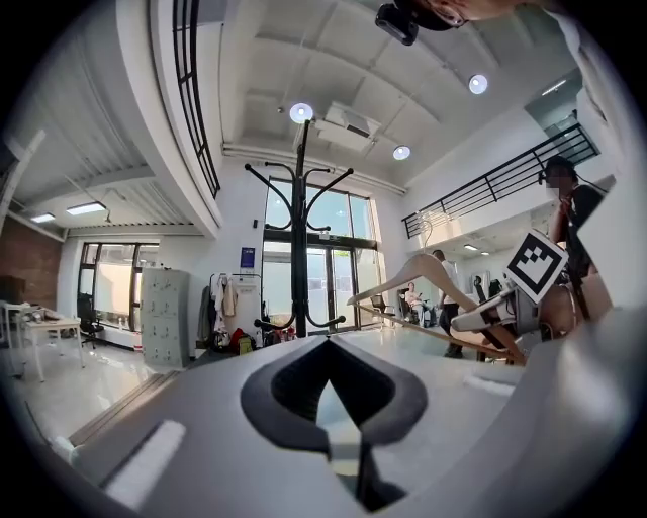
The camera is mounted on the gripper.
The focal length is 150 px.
What is the range offset of pixel (241,274) behind pixel (212,213) in metres? -> 0.46 meters farther.
What's the depth of pixel (326,263) in this frame in metres? -> 3.92 meters, roughly.
Pixel (349,204): more than 8 meters from the lens or not? (yes/no) -> No
Of pixel (298,218) and pixel (228,193), which has the smaller depth? -> Should be pixel (298,218).
